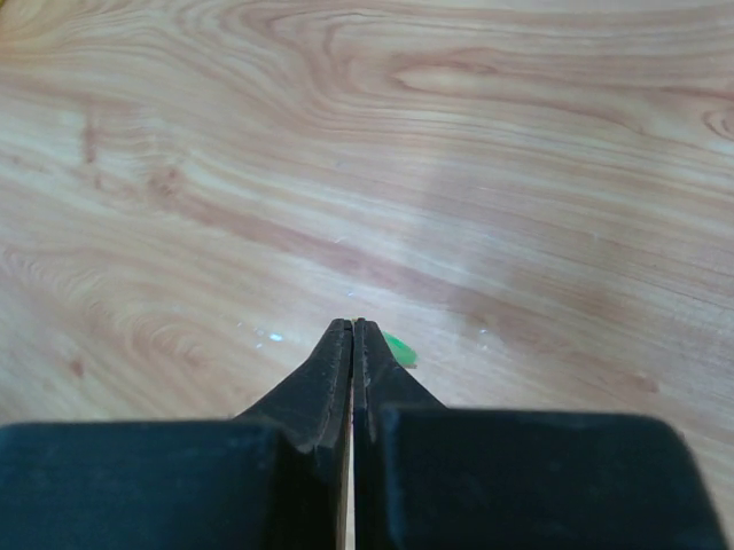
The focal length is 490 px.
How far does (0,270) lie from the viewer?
1.362ft

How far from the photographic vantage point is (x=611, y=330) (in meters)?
0.192

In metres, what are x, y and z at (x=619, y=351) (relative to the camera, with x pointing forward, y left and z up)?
(0.191, -0.097, -0.029)

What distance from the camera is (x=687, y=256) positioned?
179mm

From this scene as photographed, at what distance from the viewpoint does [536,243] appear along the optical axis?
20.3cm

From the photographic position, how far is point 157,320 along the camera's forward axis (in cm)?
31.8

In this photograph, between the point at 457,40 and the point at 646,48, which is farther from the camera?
the point at 457,40

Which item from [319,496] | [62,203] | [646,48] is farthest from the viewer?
[62,203]

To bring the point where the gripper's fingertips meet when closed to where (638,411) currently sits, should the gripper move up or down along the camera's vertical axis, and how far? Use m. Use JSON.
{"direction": "down", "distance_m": 0.035}

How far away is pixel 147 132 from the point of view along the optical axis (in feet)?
1.028

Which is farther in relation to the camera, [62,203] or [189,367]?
[62,203]

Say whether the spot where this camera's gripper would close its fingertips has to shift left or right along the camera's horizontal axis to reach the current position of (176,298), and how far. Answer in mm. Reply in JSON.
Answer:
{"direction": "left", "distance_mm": 111}

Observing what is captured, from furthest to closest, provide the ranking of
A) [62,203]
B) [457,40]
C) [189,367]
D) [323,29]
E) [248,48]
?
[62,203], [189,367], [248,48], [323,29], [457,40]

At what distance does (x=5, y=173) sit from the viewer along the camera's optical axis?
40.2 centimetres

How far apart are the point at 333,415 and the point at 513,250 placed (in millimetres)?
149

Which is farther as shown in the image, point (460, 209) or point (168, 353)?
point (168, 353)

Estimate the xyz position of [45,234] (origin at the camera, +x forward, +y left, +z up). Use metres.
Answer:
(0.378, 0.254, 0.032)

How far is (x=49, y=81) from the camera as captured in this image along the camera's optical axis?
1.192 feet

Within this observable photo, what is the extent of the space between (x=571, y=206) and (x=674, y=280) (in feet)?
0.148

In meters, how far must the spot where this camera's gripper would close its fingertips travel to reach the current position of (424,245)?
0.091

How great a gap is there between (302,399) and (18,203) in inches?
16.58

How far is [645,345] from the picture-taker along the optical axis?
187 millimetres

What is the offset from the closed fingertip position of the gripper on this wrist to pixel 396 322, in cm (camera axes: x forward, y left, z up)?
(8.6, -2.4, -0.5)

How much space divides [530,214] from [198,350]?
0.209 m

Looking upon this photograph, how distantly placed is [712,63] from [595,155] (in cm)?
4.6

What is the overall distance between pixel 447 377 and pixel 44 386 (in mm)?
344

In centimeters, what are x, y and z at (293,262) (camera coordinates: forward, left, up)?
(26.3, 4.0, 0.6)
